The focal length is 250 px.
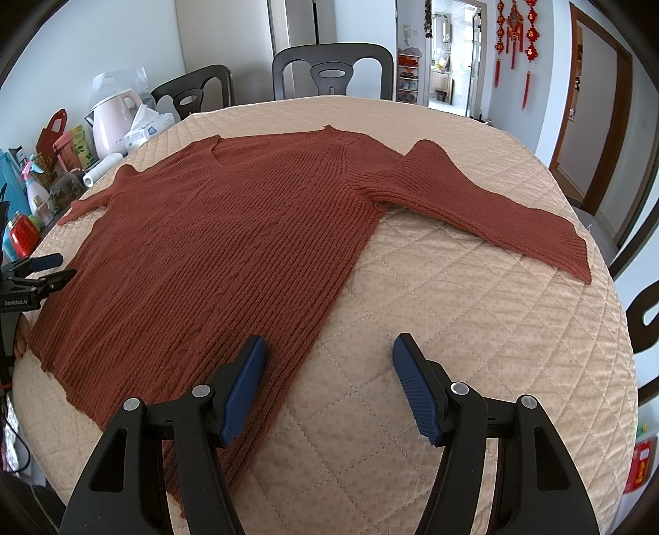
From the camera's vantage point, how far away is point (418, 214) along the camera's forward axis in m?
0.19

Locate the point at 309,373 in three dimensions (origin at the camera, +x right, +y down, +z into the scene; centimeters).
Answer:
(-0.9, 4.6, 11.4)

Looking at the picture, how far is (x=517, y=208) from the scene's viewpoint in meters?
0.18

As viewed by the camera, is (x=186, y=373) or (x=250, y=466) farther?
(x=186, y=373)

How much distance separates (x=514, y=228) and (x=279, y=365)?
0.657 feet

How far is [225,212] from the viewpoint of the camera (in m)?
0.20

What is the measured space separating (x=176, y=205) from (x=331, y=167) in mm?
158

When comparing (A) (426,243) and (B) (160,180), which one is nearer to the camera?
(A) (426,243)

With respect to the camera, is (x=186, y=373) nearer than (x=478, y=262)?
Yes

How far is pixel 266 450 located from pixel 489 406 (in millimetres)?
92

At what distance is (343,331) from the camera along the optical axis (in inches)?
5.04

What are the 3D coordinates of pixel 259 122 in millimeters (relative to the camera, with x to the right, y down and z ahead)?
(-130, -298, 413)

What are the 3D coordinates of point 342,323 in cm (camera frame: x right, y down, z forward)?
(0.8, 2.5, 13.1)

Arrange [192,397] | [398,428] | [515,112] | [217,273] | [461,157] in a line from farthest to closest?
[515,112], [461,157], [217,273], [398,428], [192,397]

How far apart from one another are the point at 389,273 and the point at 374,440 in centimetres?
9.6

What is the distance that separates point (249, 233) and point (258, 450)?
13.7cm

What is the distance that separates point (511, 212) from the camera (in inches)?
6.98

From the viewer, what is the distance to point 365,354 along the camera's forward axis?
0.390 feet

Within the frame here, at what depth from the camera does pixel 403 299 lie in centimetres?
13.8

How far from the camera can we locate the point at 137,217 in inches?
8.39

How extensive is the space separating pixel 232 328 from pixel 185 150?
1.148 feet

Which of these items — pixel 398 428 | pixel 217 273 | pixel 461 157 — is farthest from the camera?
pixel 461 157

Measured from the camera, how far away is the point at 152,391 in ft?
0.34
